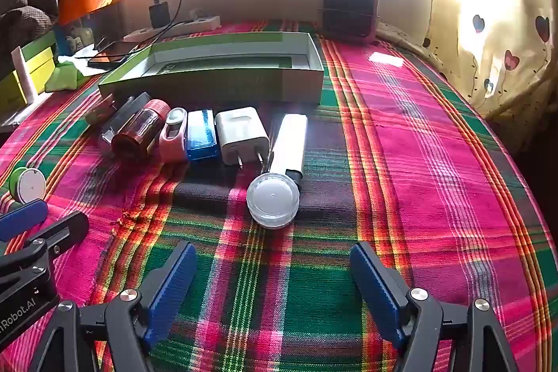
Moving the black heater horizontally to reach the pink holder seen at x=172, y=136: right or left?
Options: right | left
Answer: left
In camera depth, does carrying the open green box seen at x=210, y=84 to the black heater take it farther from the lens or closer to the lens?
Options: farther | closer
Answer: farther
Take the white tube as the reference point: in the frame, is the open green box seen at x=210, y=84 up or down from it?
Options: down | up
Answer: up
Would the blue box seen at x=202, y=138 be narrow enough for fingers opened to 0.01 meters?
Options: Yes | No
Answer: No
